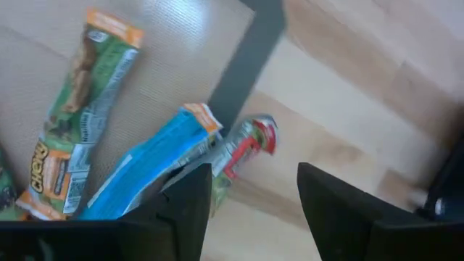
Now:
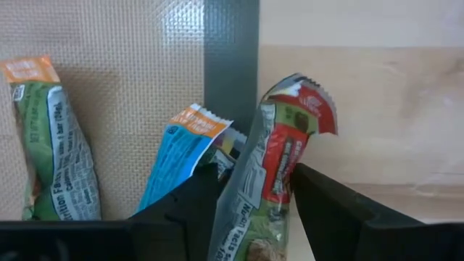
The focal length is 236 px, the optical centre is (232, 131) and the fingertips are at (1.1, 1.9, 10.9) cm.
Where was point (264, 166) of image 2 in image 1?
[231, 154]
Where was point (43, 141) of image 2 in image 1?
[104, 76]
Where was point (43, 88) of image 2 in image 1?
[123, 45]
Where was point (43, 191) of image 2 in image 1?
[81, 106]
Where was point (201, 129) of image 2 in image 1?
[203, 121]
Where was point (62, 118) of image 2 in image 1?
[124, 69]
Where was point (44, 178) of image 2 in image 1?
[91, 98]
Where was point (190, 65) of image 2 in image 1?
[210, 75]
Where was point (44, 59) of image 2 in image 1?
[138, 32]
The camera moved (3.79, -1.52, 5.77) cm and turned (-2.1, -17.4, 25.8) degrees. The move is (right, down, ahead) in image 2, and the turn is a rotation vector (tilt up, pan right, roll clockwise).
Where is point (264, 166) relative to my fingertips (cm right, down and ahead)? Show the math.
In image 1: (231, 154)
Lens distortion: small
Without the rotation = (231, 154) rotated by (2.1, 17.4, -25.8) degrees = (311, 128)
Disparity in x = 311 − 264 = 47 px
Pixels from centre = 311 − 232 = 79 px
Depth = (focal length × move right − pixels from centre × move ahead) ÷ disparity = (236 × 3.79 − 79 × 5.77) ÷ 47 = (894.44 − 455.83) ÷ 47 = 438.61 ÷ 47 = 9.3 cm
Right of the camera = (x − centre x) × depth ÷ focal length = (264 − 232) × 9.3 ÷ 236 = 1.3 cm
Down from the camera = (y − centre y) × depth ÷ focal length = (166 − 131) × 9.3 ÷ 236 = 1.4 cm
From the fingertips = (right, down, depth) − fingertips = (1.3, 1.4, 9.3) − (1.1, 1.9, 10.9) = (0.2, -0.5, -1.6) cm
Between the fingers? yes
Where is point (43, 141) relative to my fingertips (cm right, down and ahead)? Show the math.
In image 1: (104, 76)
Lens distortion: small
Without the rotation = (104, 76) rotated by (2.1, 17.4, -25.8) degrees = (172, 114)
Disparity in x = 172 − 43 = 129 px
Pixels from centre = 172 − 232 = -60 px
Depth = (focal length × move right − pixels from centre × move ahead) ÷ disparity = (236 × 3.79 − (-60) × 5.77) ÷ 129 = (894.44 − (-346.2)) ÷ 129 = 1240.64 ÷ 129 = 9.6 cm
Right of the camera = (x − centre x) × depth ÷ focal length = (43 − 232) × 9.6 ÷ 236 = -7.7 cm
Down from the camera = (y − centre y) × depth ÷ focal length = (141 − 131) × 9.6 ÷ 236 = 0.4 cm
From the fingertips = (right, down, depth) − fingertips = (-7.7, 0.4, 9.6) − (1.1, 1.9, 10.9) = (-8.8, -1.5, -1.3) cm
Between the fingers? no
